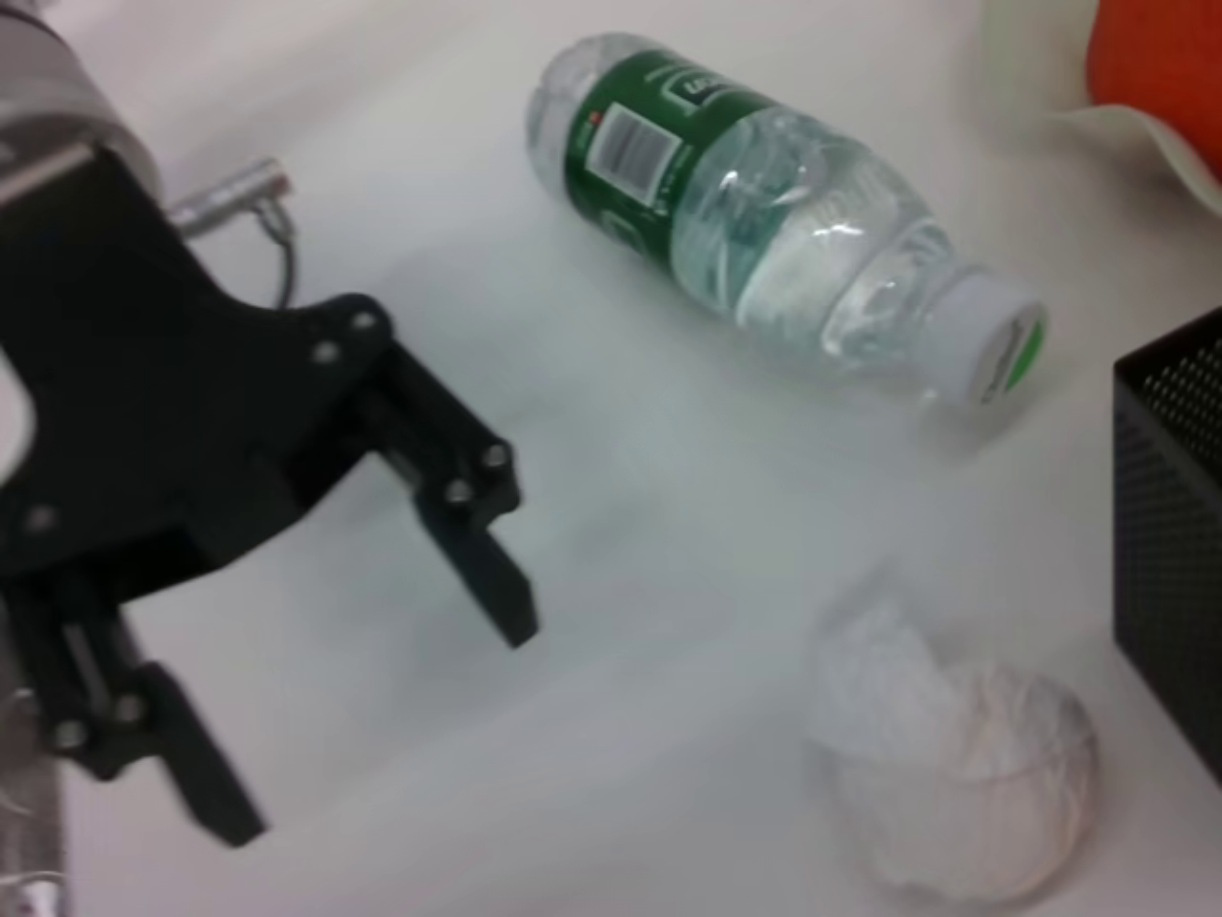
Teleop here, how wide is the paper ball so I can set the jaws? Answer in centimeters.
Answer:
6.8
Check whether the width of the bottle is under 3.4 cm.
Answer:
no
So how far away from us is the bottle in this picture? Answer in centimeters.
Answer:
30.6
